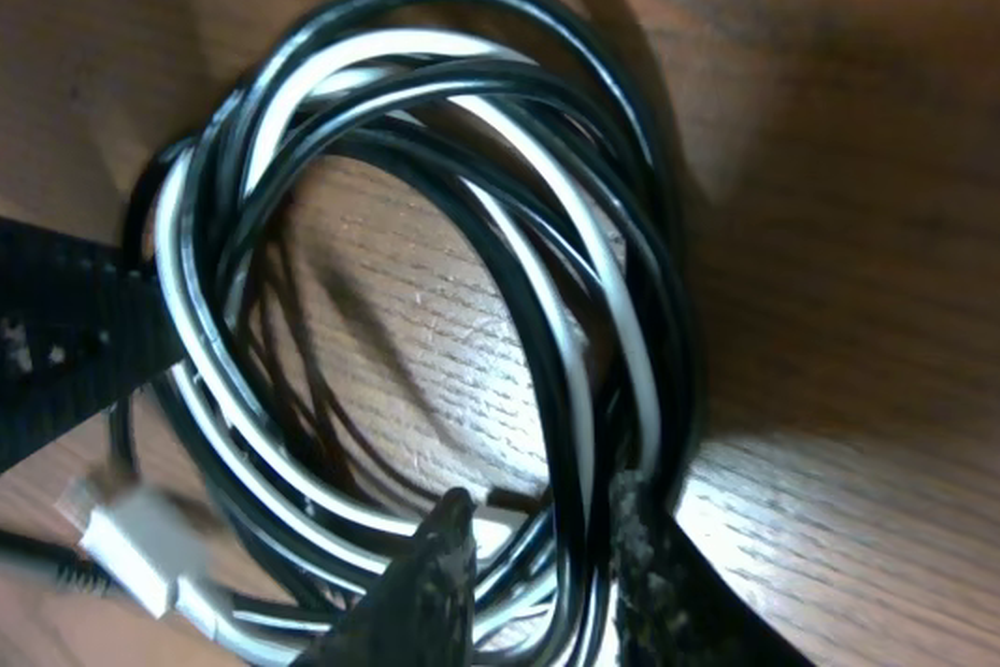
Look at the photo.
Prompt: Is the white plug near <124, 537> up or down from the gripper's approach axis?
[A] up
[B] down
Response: [B] down

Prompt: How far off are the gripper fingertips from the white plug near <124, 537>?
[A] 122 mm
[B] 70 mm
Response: [A] 122 mm

